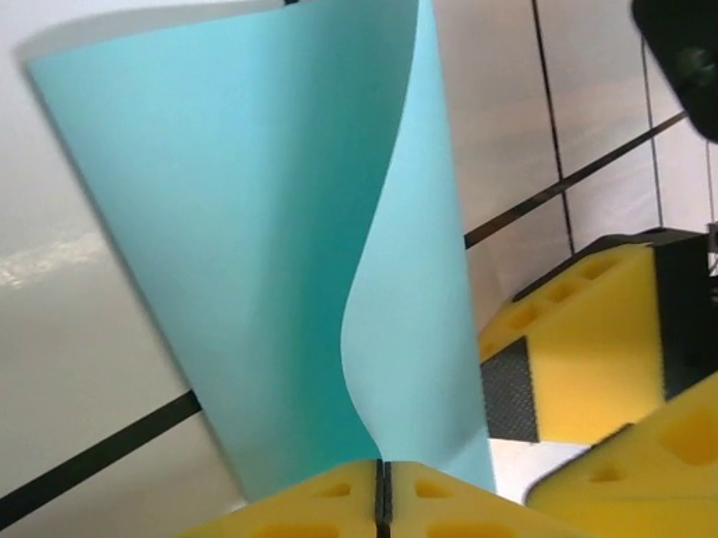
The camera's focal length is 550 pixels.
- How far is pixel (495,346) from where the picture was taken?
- 13.8 centimetres.
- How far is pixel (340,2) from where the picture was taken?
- 10.5 centimetres.
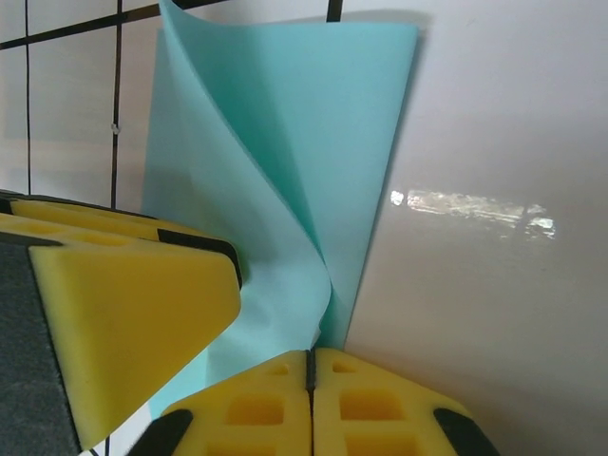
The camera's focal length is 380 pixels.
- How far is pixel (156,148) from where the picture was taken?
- 13.2 centimetres.
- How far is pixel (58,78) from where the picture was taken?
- 17.9 centimetres.
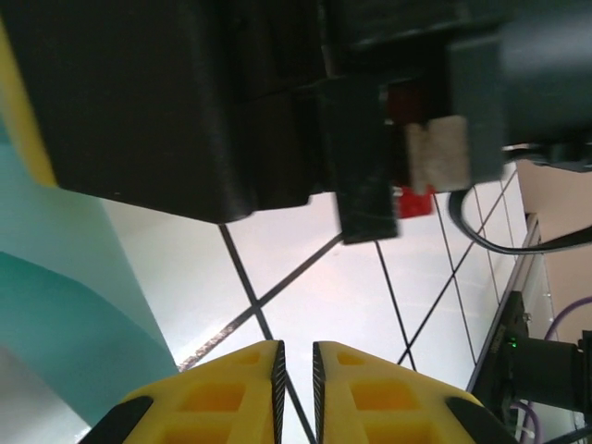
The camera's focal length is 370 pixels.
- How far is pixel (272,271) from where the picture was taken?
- 16.2 centimetres.
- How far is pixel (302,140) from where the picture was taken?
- 6.3 centimetres.
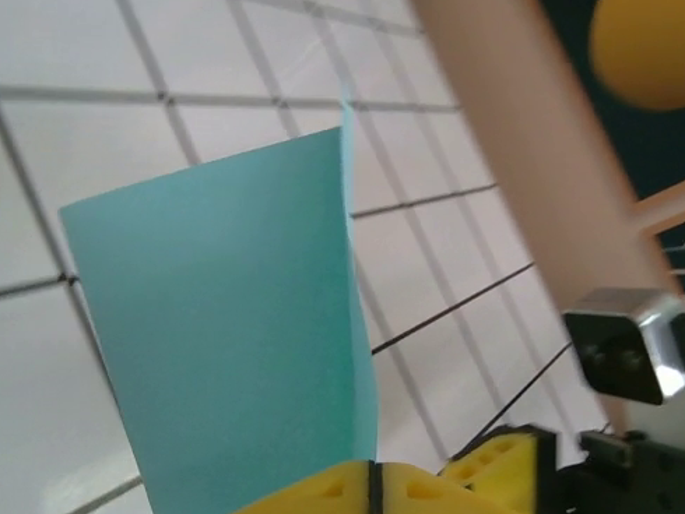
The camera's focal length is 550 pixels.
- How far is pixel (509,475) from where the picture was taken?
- 22.7 centimetres.
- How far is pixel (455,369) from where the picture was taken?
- 44.7 centimetres.
